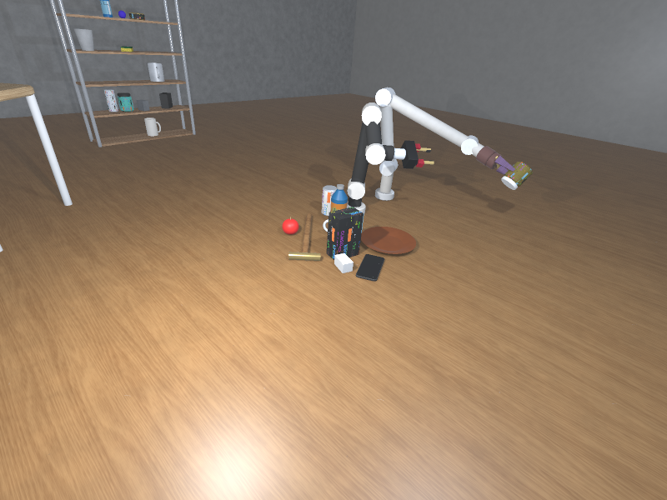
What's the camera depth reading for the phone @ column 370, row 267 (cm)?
120
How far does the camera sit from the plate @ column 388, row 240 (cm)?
139
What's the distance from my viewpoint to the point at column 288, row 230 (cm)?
135
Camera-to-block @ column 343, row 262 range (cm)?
116
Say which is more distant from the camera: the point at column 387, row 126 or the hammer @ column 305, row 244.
point at column 387, row 126
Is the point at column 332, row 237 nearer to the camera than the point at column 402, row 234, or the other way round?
point at column 332, row 237
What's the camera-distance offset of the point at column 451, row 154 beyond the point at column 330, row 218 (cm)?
139
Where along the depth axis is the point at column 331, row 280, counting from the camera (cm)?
114
